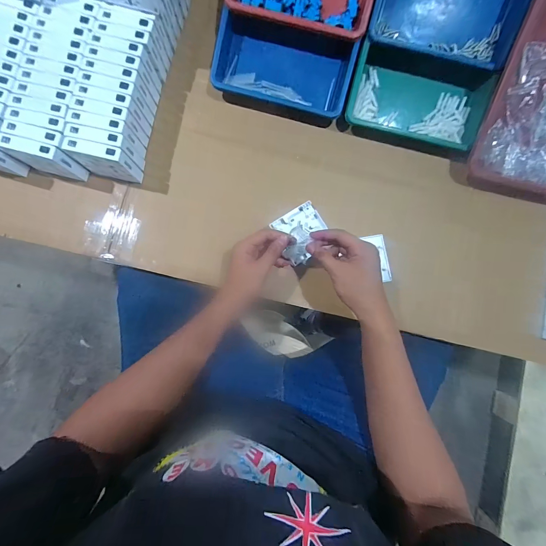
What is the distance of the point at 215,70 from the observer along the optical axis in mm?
491

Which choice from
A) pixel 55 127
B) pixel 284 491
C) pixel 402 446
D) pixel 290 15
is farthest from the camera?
pixel 290 15

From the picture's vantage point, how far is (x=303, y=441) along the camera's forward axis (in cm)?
37.6

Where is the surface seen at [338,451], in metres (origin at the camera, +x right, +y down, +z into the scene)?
(0.087, 0.234, 0.372)

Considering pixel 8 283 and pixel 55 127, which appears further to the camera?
pixel 8 283

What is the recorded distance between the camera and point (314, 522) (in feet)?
0.753

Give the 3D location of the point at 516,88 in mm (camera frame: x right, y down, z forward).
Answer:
(419, -318, 477)

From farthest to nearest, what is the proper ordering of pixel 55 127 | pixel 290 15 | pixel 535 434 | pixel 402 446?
pixel 535 434 → pixel 290 15 → pixel 55 127 → pixel 402 446

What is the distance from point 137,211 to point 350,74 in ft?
1.471

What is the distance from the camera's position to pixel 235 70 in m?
0.500

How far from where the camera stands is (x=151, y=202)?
0.508m

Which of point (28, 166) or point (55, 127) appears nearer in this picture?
point (55, 127)

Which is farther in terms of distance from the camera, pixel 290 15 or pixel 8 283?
pixel 8 283

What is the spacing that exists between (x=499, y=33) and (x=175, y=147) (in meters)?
0.585

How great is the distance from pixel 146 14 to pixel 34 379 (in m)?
1.396

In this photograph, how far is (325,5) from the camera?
0.472 meters

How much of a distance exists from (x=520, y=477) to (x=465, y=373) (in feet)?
1.412

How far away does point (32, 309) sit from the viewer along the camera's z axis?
1.225 m

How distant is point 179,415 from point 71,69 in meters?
0.536

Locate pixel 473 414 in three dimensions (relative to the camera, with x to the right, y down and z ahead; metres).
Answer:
(0.876, 0.614, 1.225)

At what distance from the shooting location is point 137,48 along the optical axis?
0.435 metres

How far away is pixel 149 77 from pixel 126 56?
0.133 feet

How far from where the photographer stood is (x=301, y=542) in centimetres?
21.8
